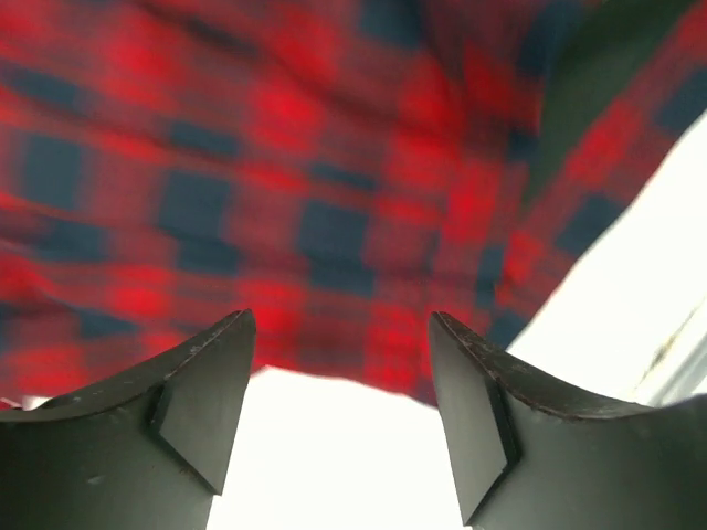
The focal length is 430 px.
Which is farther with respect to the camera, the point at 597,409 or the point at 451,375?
the point at 451,375

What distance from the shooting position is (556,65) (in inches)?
8.31

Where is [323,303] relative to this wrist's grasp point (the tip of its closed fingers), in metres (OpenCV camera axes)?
(-0.015, 0.003, 0.115)

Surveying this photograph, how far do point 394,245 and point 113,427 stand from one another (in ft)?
0.647

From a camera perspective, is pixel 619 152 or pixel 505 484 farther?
pixel 619 152

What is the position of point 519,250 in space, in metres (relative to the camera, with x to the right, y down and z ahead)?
(0.093, -0.012, 0.247)

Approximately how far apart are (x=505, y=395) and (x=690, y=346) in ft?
0.856

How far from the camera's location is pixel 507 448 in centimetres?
7.3

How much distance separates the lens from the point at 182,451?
3.54 inches

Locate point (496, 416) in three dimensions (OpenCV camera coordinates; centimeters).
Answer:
(2.5, 2.6, 7.8)

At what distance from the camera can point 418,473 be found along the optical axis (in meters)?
0.316

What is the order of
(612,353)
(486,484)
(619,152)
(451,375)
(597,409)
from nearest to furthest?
1. (597,409)
2. (486,484)
3. (451,375)
4. (619,152)
5. (612,353)

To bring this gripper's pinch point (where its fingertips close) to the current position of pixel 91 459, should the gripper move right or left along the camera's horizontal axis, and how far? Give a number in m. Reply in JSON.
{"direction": "left", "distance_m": 0.031}

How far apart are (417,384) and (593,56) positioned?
0.685 feet

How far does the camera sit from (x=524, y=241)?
24.5cm

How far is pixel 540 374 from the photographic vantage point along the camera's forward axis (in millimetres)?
88

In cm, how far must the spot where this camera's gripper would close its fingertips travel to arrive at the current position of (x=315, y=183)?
10.7

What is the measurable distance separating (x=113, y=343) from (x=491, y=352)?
0.848 ft

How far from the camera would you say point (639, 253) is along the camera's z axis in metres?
0.248

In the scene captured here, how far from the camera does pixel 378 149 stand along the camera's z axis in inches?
8.93

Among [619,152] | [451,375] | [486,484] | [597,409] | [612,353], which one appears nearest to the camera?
[597,409]

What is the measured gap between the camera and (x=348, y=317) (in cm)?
26.9

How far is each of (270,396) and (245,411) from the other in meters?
0.024

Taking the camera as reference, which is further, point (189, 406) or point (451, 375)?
point (451, 375)

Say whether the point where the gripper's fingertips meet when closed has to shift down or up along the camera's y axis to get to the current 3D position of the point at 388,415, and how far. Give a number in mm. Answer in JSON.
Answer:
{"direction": "down", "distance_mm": 85}

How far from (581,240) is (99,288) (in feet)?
0.928

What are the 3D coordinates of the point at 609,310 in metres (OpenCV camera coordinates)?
(0.154, 0.024, 0.262)
